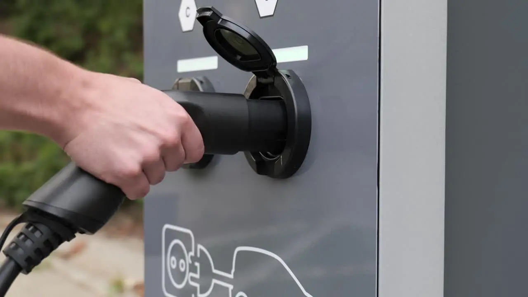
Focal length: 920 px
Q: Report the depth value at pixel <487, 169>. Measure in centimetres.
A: It's about 76 cm away.
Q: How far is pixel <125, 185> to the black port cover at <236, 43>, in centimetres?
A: approx 16 cm
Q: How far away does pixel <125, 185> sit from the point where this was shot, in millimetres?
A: Depth: 705 mm.
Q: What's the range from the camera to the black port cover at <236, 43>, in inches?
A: Close to 30 in.
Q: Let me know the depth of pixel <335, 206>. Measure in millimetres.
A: I'd say 749 mm.
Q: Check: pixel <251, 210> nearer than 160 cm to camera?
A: Yep
